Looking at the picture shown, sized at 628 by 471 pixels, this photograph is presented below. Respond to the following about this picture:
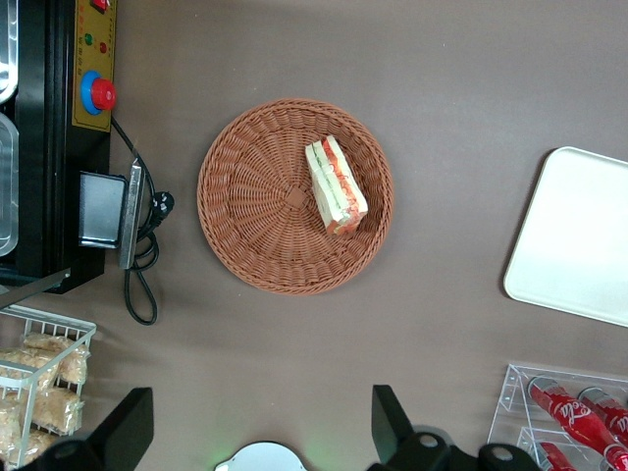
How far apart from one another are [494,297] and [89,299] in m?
0.684

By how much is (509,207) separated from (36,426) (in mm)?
862

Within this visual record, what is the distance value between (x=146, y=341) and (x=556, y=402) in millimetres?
690

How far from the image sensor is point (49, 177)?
471 millimetres

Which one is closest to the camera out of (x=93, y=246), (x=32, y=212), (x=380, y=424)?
(x=380, y=424)

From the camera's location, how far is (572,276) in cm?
64.2

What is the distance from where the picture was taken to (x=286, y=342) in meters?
0.655

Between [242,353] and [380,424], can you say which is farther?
[242,353]

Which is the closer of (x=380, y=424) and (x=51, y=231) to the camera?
(x=380, y=424)

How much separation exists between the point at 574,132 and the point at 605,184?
102 millimetres

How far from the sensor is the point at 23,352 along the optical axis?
0.579 meters

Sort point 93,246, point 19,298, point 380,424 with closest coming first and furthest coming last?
1. point 380,424
2. point 19,298
3. point 93,246

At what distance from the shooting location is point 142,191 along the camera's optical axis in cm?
54.3

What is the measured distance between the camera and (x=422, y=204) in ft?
2.033

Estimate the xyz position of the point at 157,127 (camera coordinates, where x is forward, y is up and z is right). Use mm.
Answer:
(589, 176, -247)

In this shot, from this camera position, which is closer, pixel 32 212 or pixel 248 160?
pixel 32 212

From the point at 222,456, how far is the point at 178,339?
0.780 feet

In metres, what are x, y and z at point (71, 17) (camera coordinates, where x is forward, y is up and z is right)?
(0.453, 0.267, -0.293)

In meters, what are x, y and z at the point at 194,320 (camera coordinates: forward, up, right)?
(0.645, -0.135, -0.207)

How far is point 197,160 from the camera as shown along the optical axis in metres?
0.599

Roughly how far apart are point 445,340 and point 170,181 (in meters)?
0.533

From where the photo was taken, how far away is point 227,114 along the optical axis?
23.16 inches

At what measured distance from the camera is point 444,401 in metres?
0.679
